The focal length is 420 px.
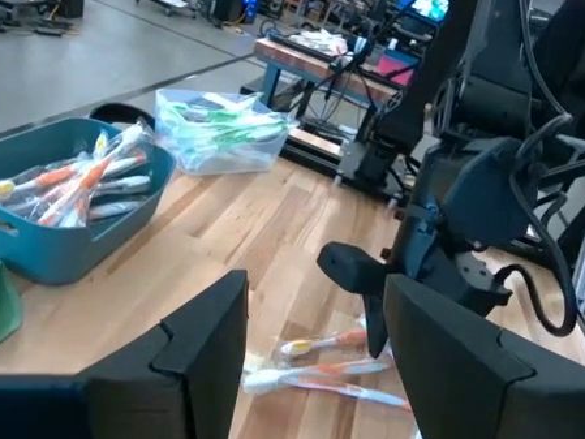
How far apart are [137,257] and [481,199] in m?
0.340

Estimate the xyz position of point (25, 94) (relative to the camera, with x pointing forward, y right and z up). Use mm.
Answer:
(2514, -1630, 763)

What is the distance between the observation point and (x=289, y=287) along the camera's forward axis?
49.1cm

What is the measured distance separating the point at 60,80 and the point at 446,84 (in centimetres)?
312.5

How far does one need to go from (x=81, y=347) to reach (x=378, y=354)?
0.900 ft

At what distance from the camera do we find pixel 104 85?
2.994 meters

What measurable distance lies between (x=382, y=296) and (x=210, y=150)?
37.3cm

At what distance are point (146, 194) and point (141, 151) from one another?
5.2 centimetres

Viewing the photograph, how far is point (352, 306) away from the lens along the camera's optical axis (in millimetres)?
497

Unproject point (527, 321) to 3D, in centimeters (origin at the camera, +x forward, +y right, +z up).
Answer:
(59.4, 32.8, -14.2)

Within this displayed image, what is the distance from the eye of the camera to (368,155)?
77.1 centimetres

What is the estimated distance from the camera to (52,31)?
3.566 m

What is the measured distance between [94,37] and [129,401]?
14.915 feet

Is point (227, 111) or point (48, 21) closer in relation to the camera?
point (227, 111)

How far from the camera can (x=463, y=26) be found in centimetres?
55.8

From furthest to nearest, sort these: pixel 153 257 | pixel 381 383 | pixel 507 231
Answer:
pixel 153 257 → pixel 381 383 → pixel 507 231

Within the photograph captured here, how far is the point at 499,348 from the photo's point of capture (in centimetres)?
6.7

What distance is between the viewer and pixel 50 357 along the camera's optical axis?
1.064 ft

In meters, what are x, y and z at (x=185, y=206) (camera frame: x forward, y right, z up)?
(0.560, -0.143, 0.017)

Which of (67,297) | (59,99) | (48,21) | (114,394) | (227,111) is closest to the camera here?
(114,394)

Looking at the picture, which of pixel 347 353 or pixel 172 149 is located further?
pixel 172 149

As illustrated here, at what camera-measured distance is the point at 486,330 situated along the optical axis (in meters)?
0.073

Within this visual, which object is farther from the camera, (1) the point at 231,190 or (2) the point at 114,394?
(1) the point at 231,190
